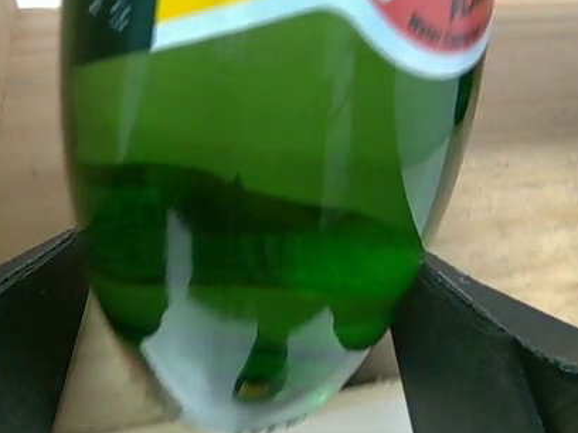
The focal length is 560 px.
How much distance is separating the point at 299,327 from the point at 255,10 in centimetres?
5.7

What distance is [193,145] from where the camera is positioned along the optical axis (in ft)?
0.24

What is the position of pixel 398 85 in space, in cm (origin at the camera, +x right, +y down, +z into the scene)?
(1.5, -1.8, 7.5)

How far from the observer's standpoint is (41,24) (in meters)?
0.23

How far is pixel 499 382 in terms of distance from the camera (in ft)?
0.26

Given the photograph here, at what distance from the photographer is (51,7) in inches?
9.53

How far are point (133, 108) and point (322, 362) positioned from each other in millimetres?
65

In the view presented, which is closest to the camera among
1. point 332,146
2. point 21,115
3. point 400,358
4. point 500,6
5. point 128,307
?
point 332,146

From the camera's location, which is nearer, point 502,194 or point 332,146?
point 332,146

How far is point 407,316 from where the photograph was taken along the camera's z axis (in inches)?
5.03

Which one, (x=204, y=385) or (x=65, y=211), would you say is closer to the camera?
(x=204, y=385)

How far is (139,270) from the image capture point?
0.298 ft

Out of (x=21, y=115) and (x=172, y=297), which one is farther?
(x=21, y=115)

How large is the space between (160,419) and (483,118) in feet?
0.54

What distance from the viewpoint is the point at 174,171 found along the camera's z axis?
77 millimetres

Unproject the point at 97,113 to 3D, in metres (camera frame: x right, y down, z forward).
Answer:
(-0.027, -0.015, 0.076)

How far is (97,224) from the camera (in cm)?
8.9

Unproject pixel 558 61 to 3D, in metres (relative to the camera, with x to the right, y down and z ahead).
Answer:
(0.126, -0.073, 0.260)

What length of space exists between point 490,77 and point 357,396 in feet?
0.53

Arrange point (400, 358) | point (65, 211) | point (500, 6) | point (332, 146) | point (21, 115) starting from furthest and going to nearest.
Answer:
1. point (500, 6)
2. point (21, 115)
3. point (65, 211)
4. point (400, 358)
5. point (332, 146)

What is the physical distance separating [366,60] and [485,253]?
0.12 metres

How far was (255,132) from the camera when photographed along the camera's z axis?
0.239 feet

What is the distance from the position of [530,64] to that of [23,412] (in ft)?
0.80
